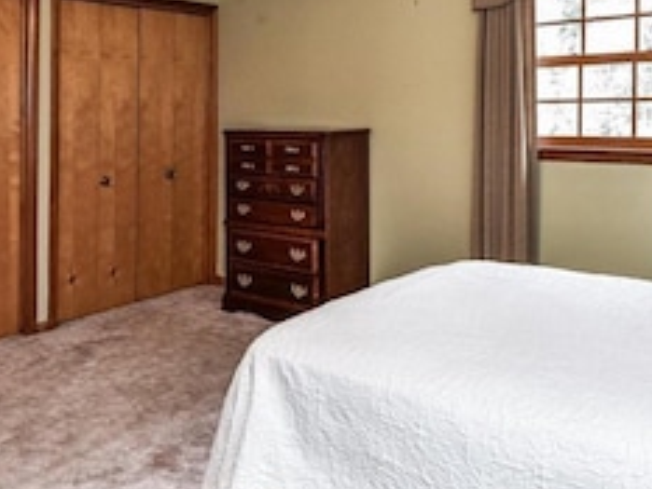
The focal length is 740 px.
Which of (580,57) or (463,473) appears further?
(580,57)

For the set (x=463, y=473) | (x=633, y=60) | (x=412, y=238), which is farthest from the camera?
(x=412, y=238)

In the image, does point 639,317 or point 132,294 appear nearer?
point 639,317

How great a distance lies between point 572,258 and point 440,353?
2119 millimetres

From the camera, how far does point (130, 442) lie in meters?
3.02

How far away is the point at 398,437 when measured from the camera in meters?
1.68

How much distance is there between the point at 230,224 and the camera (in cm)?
464

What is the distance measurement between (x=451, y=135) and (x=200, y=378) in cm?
184

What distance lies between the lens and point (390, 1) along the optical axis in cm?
420

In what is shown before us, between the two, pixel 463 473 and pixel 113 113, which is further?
pixel 113 113

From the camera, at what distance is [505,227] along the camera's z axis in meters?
3.82

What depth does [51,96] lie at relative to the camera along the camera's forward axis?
4.27 meters

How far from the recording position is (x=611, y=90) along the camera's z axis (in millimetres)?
3594

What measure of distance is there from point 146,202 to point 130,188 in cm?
17

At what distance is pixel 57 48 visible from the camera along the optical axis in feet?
13.9

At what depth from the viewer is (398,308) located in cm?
220

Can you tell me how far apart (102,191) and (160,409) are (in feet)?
5.91

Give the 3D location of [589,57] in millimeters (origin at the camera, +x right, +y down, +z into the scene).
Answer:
(1330, -961, 3636)

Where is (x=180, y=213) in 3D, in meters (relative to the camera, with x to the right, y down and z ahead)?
(-1.00, -0.25, 5.15)

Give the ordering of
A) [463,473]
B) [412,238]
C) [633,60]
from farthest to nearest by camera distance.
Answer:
1. [412,238]
2. [633,60]
3. [463,473]

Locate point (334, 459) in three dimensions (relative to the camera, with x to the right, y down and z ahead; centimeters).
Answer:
(2, 47, 180)

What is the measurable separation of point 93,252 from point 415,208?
2.00 meters

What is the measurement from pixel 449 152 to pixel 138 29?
7.17 feet
